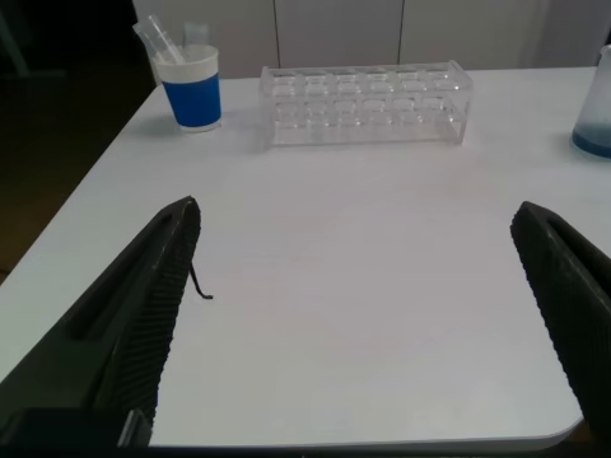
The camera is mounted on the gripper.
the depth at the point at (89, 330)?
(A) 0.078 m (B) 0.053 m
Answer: (A) 0.078 m
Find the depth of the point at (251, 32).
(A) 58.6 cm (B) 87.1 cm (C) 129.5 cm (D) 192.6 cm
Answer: (C) 129.5 cm
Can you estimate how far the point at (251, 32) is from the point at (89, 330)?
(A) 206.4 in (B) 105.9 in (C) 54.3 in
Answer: (C) 54.3 in
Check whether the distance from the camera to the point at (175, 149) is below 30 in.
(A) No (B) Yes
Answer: (B) Yes
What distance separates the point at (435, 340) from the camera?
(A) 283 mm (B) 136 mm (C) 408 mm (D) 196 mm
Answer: (A) 283 mm
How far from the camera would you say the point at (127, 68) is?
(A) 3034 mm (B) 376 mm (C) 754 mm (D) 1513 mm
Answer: (A) 3034 mm
